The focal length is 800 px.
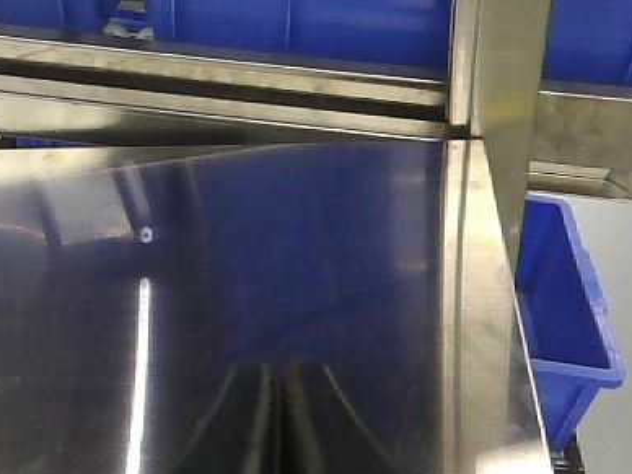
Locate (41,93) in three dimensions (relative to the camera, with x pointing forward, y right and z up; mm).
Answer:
(649, -225, 118)

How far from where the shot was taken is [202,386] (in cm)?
44.3

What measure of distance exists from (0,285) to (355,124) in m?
0.304

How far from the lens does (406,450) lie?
409 millimetres

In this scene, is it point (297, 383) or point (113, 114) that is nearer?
point (297, 383)

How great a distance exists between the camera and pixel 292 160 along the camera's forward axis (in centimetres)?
61.8

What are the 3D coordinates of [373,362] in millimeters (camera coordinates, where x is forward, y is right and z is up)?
(454, 32, -70)

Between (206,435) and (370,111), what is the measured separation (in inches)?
23.30

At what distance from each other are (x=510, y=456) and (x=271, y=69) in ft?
1.242

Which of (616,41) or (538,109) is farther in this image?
(616,41)

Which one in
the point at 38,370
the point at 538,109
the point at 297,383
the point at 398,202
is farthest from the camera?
the point at 538,109

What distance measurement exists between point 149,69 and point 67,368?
11.90 inches

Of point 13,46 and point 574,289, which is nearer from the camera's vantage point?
point 13,46

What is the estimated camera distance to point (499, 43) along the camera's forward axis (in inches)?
22.60

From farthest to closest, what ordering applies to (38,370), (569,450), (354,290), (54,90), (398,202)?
1. (569,450)
2. (54,90)
3. (398,202)
4. (354,290)
5. (38,370)

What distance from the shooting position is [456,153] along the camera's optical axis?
2.000 feet

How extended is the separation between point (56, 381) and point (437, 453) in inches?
8.28

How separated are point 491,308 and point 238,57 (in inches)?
12.30

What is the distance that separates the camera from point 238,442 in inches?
3.61

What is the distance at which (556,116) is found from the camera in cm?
66.4

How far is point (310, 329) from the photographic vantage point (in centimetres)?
47.4

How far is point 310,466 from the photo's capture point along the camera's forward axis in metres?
0.088

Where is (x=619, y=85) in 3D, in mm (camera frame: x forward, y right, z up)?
(686, 252, 127)
